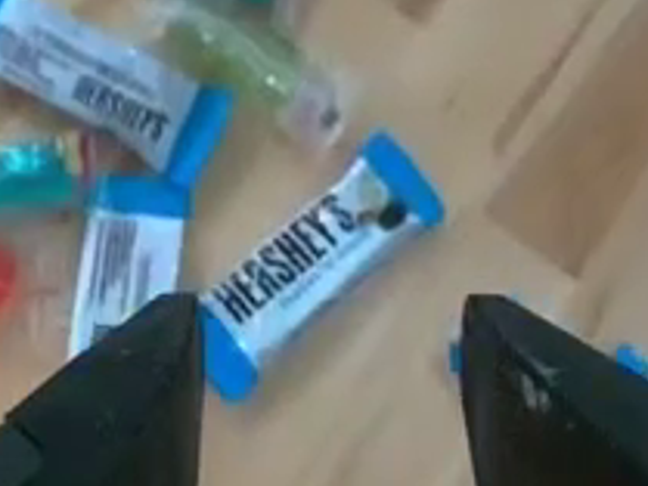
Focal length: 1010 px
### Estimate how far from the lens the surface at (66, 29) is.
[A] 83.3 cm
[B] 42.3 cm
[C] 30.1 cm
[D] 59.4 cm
[C]

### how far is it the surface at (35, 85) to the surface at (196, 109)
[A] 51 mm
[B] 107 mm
[A]

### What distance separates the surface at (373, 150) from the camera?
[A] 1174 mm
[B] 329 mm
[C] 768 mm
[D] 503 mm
[B]

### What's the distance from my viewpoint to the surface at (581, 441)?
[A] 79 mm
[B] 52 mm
[A]

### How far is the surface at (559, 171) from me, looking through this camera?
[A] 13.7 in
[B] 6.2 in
[A]

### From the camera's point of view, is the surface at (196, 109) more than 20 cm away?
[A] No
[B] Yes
[B]

